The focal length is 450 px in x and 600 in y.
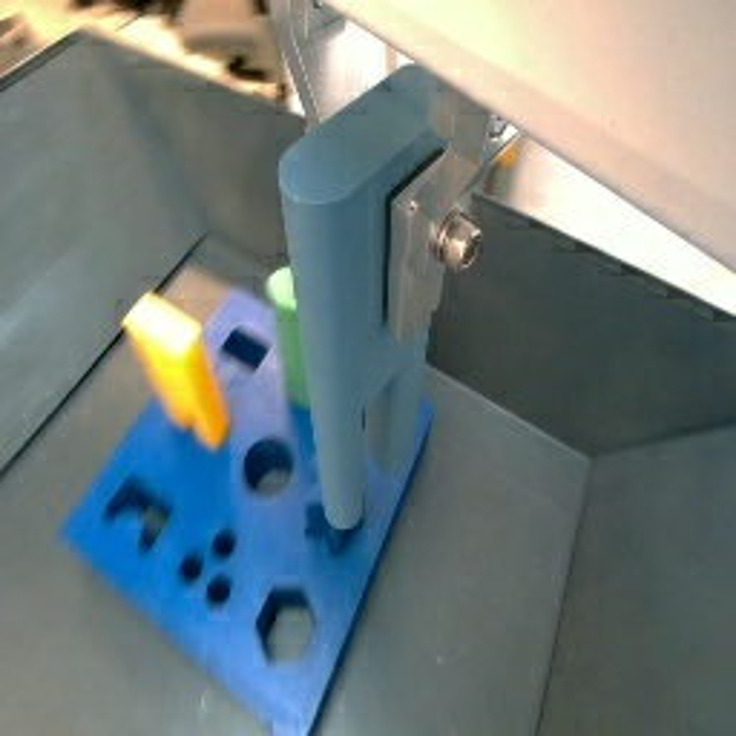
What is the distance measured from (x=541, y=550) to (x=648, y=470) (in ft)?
0.346

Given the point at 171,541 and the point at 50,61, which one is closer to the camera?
the point at 171,541

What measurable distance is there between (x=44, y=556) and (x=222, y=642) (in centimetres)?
19.6

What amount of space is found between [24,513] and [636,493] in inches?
21.59

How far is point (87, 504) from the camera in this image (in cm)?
36.1

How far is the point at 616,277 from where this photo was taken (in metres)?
0.356

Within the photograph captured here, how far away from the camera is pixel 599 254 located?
35.9 centimetres

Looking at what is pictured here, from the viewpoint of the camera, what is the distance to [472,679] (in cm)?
35.5

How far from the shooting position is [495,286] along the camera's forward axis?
413 millimetres

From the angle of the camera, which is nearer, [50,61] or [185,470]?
[185,470]

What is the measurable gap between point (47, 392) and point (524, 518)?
477 millimetres

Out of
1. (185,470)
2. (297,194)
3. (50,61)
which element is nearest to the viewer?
(297,194)

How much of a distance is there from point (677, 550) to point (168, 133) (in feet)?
1.934

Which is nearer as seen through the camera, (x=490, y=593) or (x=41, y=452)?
(x=490, y=593)

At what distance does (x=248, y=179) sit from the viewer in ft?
1.629

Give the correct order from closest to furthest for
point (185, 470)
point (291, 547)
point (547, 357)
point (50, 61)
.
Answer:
point (291, 547)
point (185, 470)
point (547, 357)
point (50, 61)

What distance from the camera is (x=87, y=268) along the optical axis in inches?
18.96

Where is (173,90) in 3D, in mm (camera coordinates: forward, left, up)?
(490, 204, 229)

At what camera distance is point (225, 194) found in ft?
1.715

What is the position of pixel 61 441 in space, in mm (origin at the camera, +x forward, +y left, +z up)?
(440, 295, -55)

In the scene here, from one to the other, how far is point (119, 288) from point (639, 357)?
1.721 ft

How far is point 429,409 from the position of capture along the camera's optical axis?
406mm

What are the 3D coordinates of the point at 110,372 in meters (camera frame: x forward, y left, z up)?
(0.478, 0.267, -0.004)
